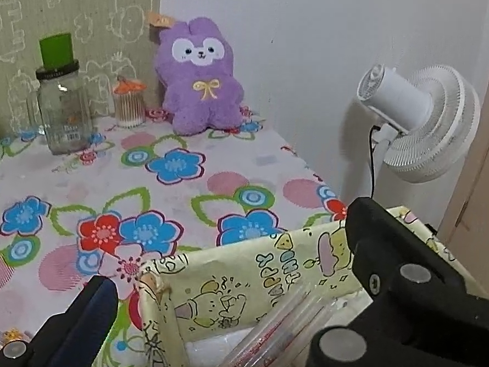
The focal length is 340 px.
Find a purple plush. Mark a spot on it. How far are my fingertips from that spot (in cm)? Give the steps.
Where the fingertips would meet: pixel (244, 274), depth ≈ 13.1 cm
Purple plush: pixel (194, 58), depth ≈ 52.2 cm
Forward = object depth − fingertip depth = 52.2 − 13.1 = 39.1 cm
Right of the fingertips ≈ -8.3 cm
Down from the fingertips ≈ -24.3 cm
Straight-line distance = √(forward² + right² + down²) = √(39.1² + (-8.3)² + (-24.3)²) = 46.8 cm
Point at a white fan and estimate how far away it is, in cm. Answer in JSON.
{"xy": [429, 115], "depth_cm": 63.8}
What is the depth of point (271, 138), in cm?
53.5
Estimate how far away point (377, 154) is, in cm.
71.8
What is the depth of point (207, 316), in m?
0.216
